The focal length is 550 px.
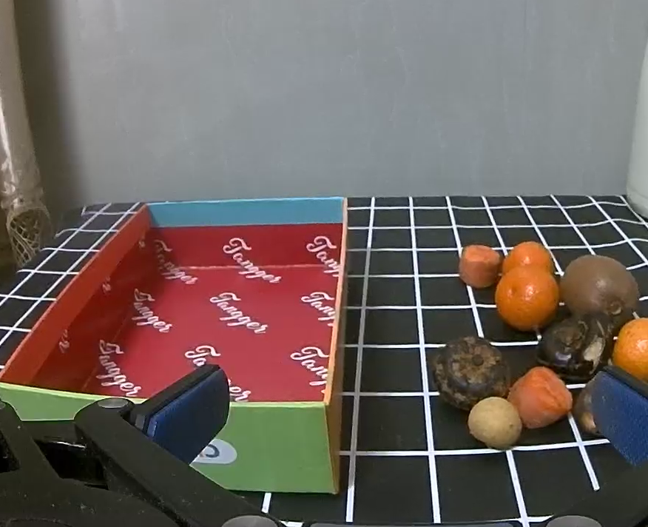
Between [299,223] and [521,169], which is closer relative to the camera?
[299,223]

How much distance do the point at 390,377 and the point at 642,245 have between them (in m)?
0.283

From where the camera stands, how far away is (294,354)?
1.140 feet

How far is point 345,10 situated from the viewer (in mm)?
549

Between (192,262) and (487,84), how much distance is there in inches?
14.17

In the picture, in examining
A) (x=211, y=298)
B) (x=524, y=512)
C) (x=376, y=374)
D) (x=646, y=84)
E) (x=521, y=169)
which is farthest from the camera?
(x=521, y=169)

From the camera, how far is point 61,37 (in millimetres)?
608

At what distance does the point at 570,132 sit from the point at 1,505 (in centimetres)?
62.2

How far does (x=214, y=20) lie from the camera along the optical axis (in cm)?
57.5

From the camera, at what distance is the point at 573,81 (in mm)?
539

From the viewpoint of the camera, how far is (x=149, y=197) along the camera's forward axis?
68.4 centimetres

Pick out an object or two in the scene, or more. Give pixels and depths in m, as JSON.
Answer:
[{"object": "fruits", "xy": [529, 299], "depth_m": 0.333}, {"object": "empty box", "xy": [279, 437], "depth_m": 0.227}]

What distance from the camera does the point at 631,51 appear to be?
51.0 cm

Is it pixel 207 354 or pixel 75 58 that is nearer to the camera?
pixel 207 354

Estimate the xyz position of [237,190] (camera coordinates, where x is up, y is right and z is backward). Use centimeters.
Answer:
(8.7, -10.5, -66.0)

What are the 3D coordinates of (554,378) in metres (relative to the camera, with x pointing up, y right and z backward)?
(-0.063, 0.121, -0.272)

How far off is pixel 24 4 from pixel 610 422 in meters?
0.768

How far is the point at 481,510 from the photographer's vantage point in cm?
22.8
